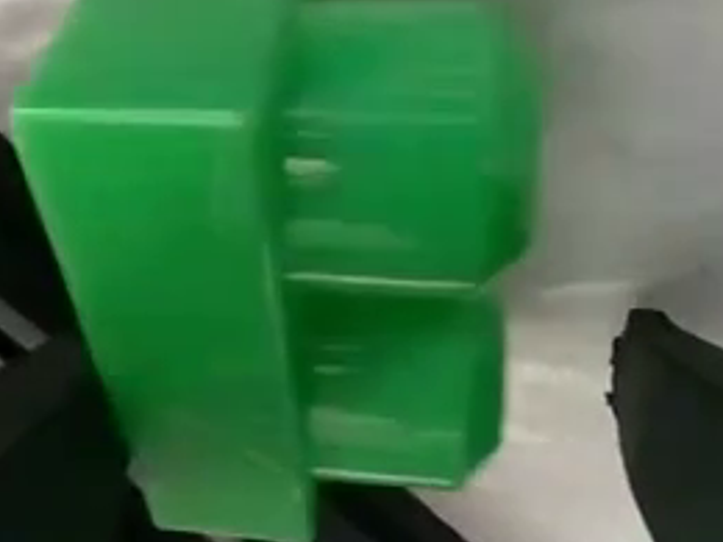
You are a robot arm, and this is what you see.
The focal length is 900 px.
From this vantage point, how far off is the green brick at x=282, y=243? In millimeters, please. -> 76mm
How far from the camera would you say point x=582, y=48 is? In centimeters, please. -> 9cm
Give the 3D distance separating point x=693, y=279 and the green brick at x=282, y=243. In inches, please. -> 2in
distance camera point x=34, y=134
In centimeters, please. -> 7cm
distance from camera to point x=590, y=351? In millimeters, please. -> 124mm
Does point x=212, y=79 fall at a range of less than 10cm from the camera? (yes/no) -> yes
